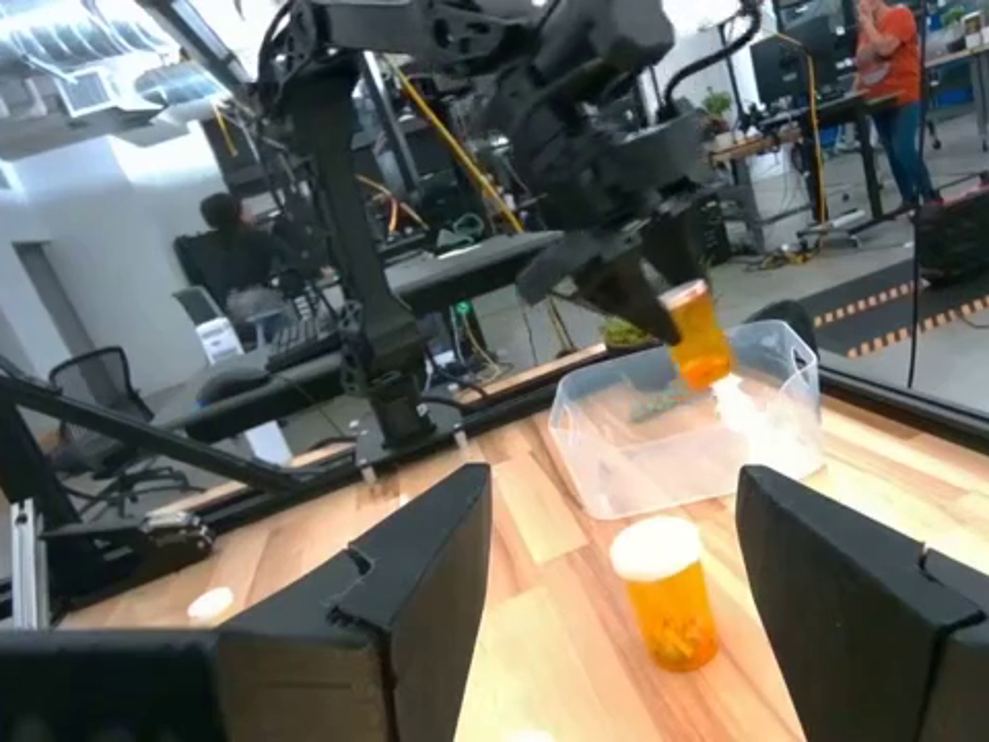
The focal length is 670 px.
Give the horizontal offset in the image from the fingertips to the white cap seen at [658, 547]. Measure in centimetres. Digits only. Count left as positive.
-4.0
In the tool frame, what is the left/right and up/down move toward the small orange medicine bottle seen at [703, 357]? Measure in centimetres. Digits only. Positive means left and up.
-8.7, -9.4
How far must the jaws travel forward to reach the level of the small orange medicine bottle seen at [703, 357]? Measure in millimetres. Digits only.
336
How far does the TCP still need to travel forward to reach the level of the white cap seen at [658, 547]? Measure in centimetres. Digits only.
19.4
